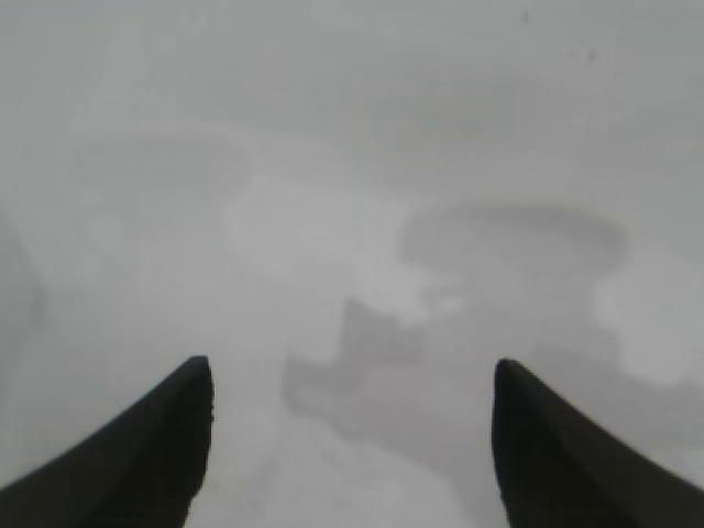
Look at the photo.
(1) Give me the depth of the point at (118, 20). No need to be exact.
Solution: 28 centimeters
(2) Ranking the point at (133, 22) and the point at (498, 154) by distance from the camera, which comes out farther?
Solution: the point at (133, 22)
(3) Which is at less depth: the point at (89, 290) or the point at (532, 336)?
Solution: the point at (532, 336)
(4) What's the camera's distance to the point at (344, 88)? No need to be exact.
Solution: 25 centimeters
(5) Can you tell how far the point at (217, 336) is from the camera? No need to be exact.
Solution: 25 centimeters
